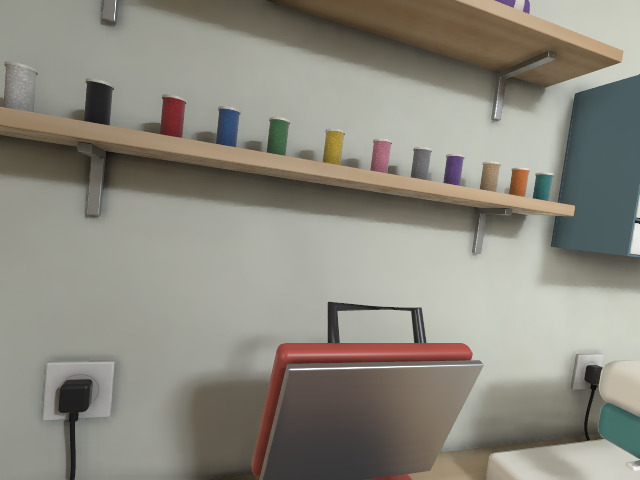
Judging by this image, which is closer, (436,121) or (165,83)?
(165,83)

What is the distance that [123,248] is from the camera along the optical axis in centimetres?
52.3

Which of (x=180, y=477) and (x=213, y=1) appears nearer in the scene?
(x=213, y=1)

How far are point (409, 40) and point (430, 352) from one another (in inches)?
19.98

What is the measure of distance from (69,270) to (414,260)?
553 mm

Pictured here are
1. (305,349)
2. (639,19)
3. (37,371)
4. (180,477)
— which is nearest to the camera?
(305,349)

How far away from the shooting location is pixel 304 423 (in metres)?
0.408

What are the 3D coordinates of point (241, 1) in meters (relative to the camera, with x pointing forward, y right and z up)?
(0.542, -0.117, 0.355)

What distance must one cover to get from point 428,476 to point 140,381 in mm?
528

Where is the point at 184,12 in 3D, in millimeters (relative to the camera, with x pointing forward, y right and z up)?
(519, -193, 325)

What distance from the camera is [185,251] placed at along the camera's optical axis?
1.806 ft

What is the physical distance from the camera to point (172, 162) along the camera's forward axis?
1.749 feet

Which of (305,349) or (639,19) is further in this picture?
(639,19)

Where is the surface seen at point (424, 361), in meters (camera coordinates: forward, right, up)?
(0.427, 0.123, -0.143)

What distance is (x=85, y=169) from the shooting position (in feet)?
1.638

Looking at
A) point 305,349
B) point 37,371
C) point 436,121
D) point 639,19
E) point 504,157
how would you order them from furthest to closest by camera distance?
point 639,19
point 504,157
point 436,121
point 37,371
point 305,349

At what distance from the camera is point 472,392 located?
0.755 metres

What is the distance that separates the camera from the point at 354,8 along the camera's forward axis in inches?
21.45

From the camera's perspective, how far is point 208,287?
0.566 metres

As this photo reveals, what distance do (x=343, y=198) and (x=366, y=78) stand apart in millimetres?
206

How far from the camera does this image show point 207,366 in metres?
0.577

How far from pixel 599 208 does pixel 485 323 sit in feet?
1.007

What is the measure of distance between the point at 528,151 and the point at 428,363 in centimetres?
54.2
